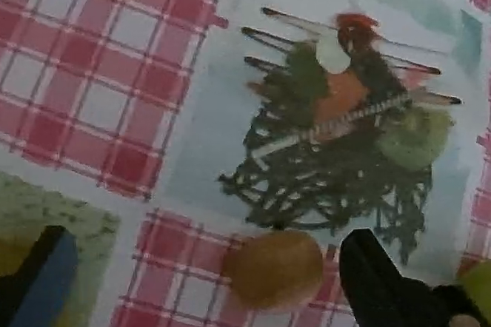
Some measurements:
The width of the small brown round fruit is 2.9 cm.
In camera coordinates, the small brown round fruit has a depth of 11.3 cm.
